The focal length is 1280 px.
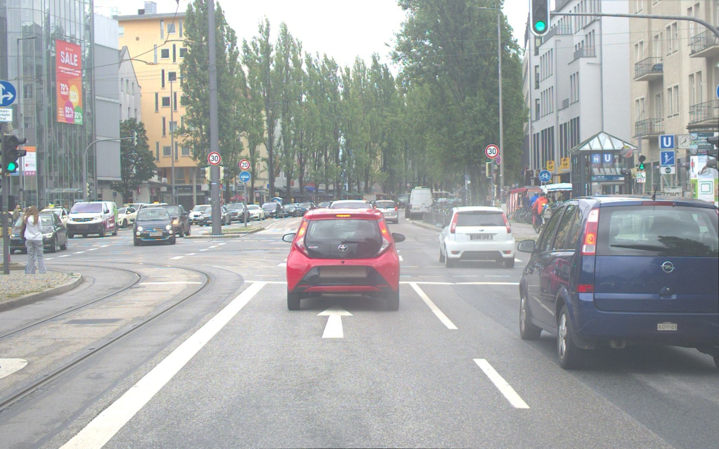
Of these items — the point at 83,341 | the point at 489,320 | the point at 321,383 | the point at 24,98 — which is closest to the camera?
the point at 321,383

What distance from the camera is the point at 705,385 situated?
10943mm

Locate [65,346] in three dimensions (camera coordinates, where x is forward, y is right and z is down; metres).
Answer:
(13.70, -3.11, 1.34)

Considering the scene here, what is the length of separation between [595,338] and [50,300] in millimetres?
11486

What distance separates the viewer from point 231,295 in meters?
20.7

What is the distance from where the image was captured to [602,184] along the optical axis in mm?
54046

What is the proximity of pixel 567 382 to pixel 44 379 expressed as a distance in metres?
4.53

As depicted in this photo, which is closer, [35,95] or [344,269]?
[344,269]

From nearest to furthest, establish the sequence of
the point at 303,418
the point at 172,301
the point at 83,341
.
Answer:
the point at 303,418 → the point at 83,341 → the point at 172,301

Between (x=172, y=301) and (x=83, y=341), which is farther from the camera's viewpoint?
(x=172, y=301)

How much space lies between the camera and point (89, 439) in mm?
8201

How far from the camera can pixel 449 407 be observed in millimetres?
9594

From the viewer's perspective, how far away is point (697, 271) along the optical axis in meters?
10.8

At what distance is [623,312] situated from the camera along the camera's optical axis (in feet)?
35.5

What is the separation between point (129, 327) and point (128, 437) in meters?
7.55

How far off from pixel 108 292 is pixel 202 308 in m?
4.52

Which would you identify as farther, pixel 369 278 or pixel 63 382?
pixel 369 278

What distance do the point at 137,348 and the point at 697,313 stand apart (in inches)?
230

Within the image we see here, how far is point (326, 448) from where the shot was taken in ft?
26.2

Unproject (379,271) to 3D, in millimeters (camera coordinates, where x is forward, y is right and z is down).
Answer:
(17453, 307, 692)

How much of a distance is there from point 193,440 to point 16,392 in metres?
2.58

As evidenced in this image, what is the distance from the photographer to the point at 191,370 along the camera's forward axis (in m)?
11.7

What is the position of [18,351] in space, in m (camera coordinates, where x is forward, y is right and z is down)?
(13.22, -3.49, 1.35)
